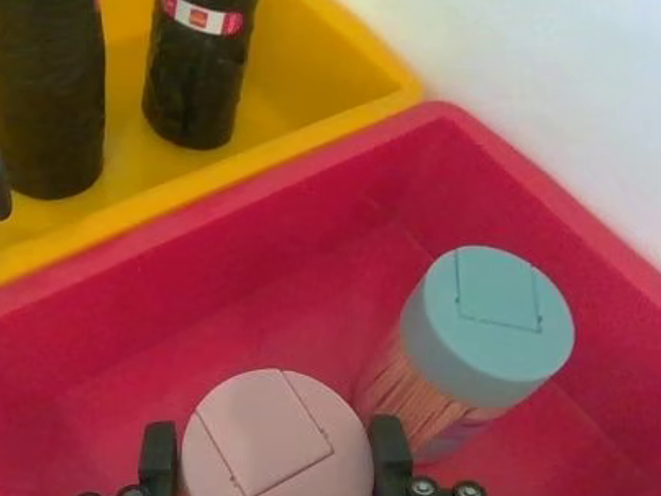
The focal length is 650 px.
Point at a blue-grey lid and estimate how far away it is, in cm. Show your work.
Pixel: (489, 326)
Endpoints: (430, 270), (542, 383)
Size in the image = √((542 - 430)² + (383 - 270)²) = 159 px
True size ≈ 4.6 cm
Distance from the camera = focal length · true size / size in the image = 650 · 4.6 / 159 = 18.8 cm
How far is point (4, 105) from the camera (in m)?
0.248
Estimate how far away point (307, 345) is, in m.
0.269
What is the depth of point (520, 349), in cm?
18.8
